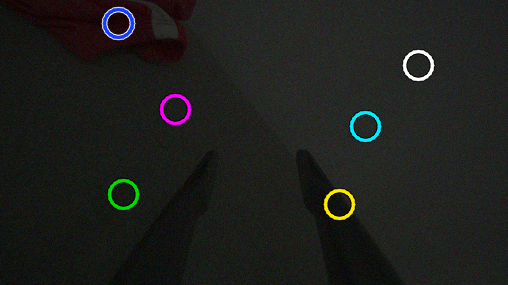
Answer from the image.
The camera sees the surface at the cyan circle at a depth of 59.8 centimeters.
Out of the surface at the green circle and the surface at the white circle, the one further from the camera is the surface at the white circle.
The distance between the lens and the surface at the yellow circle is 7.4 centimeters.
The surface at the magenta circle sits 22.4 centimeters from the camera.
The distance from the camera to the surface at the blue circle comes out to 17.8 centimeters.
